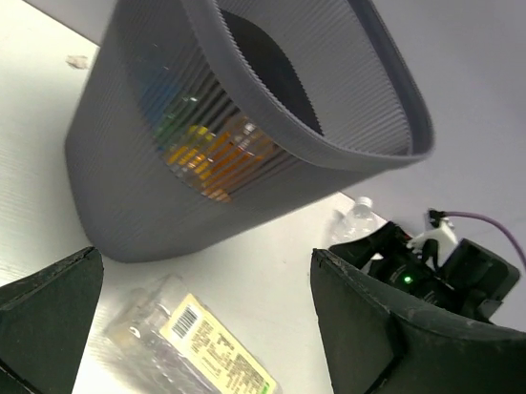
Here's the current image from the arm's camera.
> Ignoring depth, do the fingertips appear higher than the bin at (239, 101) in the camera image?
No.
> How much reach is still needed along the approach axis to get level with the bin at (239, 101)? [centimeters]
9.0 cm from the fingertips.
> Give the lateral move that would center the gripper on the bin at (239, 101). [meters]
0.016 m right, more or less.
